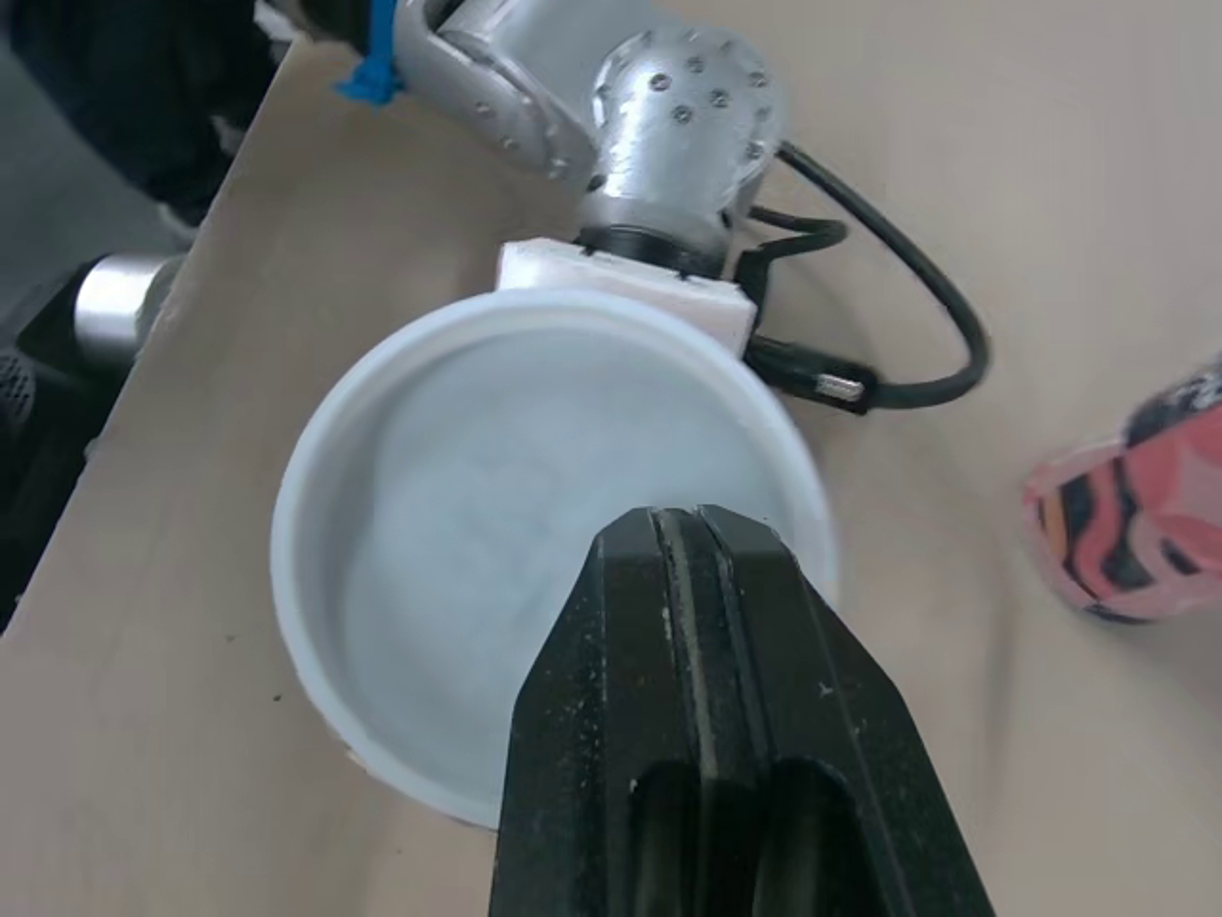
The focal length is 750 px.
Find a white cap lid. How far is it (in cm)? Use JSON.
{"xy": [516, 575], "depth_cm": 10.6}
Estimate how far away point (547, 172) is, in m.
0.234
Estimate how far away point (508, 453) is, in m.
0.104
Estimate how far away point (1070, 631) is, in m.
0.250
